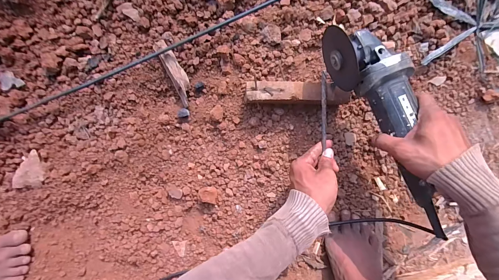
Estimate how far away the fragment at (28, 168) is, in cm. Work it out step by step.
Edge pixels: (32, 149), (32, 187)
True size ~ 8.1 cm
Apparent size = 187 - 149 = 38 px
Focal length ~ 260 px
Depth = focal length * true size / apparent size = 260 * 8.1 / 38 = 55.4 cm
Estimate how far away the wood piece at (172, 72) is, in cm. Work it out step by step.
Edge pixels: (156, 41), (189, 105)
True size ~ 14.1 cm
Apparent size = sqrt((189 - 156)**2 + (105 - 41)**2) = 72 px
Depth = focal length * true size / apparent size = 260 * 14.1 / 72 = 50.9 cm
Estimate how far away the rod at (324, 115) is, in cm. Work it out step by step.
Edge pixels: (323, 70), (323, 150)
True size ~ 13.9 cm
Apparent size = 150 - 70 = 80 px
Depth = focal length * true size / apparent size = 260 * 13.9 / 80 = 45.2 cm
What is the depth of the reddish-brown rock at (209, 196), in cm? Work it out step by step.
Edge pixels: (198, 195), (218, 195)
True size ~ 4.1 cm
Apparent size = 218 - 198 = 20 px
Depth = focal length * true size / apparent size = 260 * 4.1 / 20 = 53.3 cm
